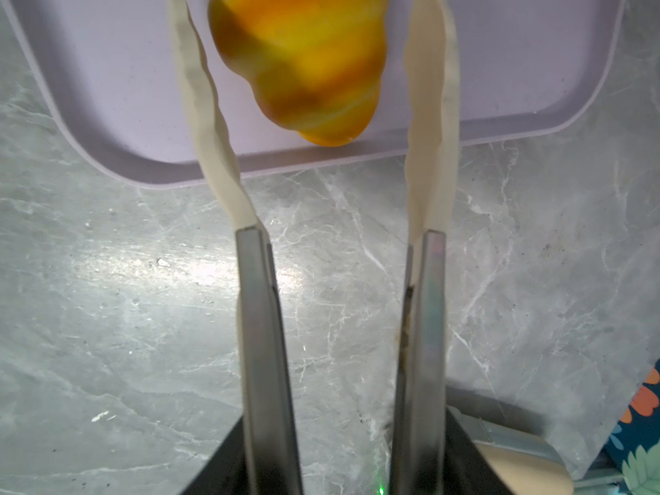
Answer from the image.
I'm wondering how far the croissant at (307,64) is from the surface at (381,217). No need to be exact.
Answer:
93 mm
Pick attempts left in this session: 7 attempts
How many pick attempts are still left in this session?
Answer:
There are 7 attempts left.
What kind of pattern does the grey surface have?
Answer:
Marble-like pale veins
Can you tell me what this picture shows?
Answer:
A gripper with two pale-tipped fingers is reaching toward a golden croissant-shaped item on a light purple tray, which sits on a grey marbled surface.
